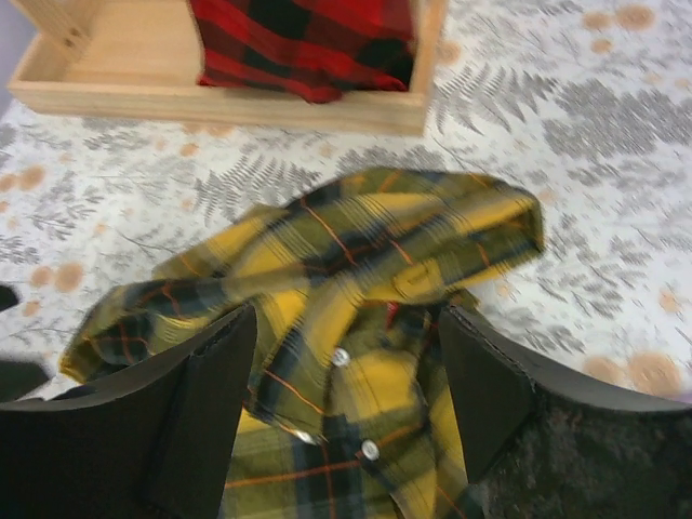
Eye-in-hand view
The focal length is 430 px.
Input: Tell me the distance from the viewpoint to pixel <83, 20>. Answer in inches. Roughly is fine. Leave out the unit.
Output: 25
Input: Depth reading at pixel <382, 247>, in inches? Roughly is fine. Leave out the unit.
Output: 11
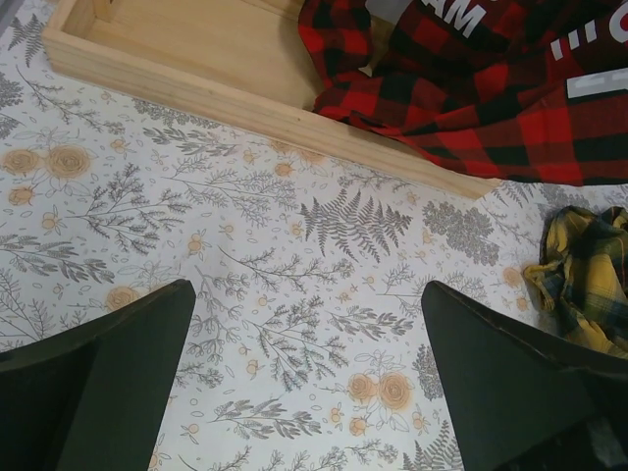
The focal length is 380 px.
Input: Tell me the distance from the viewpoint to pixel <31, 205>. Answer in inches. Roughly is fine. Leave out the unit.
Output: 15
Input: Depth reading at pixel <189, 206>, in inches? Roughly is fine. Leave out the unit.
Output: 17
